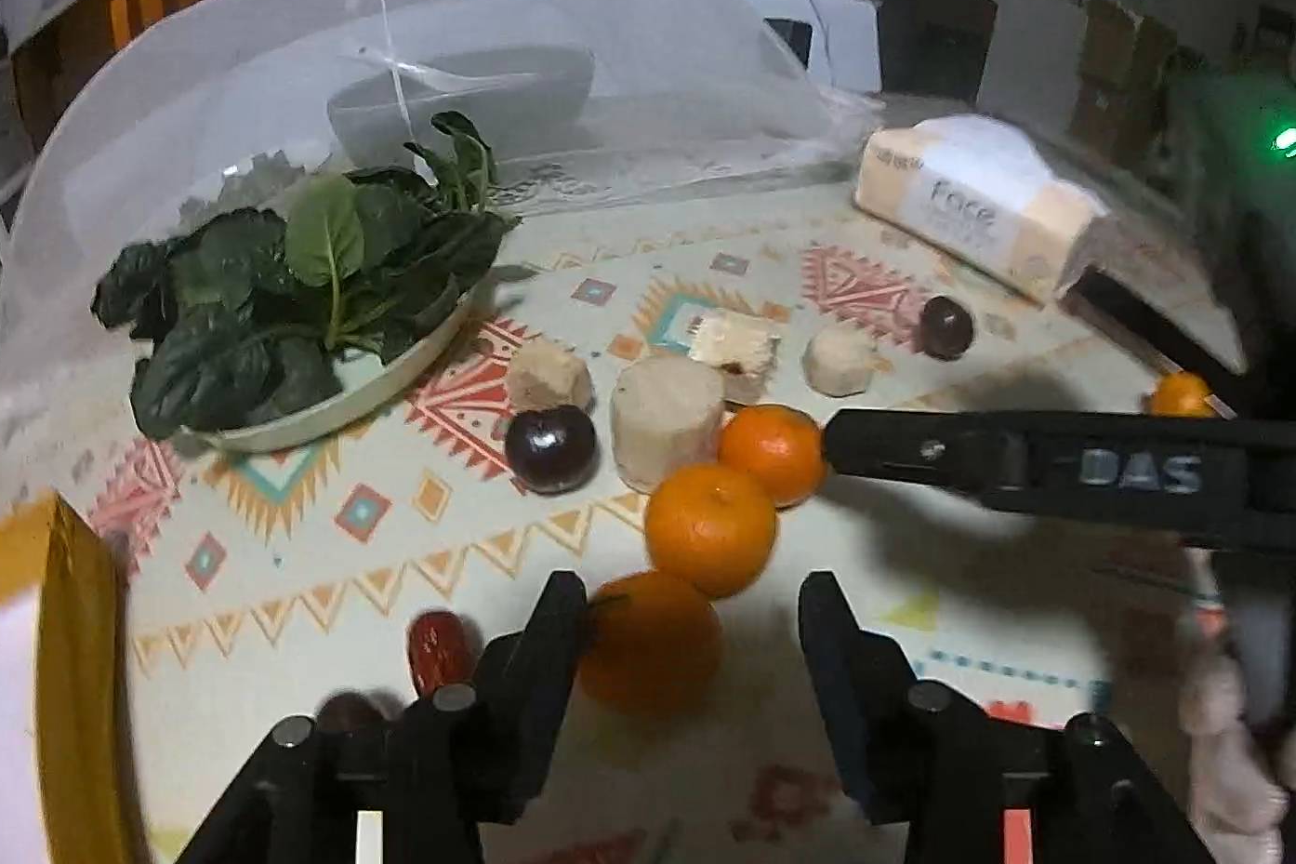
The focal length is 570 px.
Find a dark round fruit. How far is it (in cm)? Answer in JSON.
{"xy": [548, 447], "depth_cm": 16.9}
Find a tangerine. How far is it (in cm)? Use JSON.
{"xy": [708, 523], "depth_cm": 14.3}
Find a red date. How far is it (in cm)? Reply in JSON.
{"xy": [440, 653], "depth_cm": 12.5}
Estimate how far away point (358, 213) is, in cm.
18.1
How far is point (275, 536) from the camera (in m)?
0.16
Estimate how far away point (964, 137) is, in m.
0.30
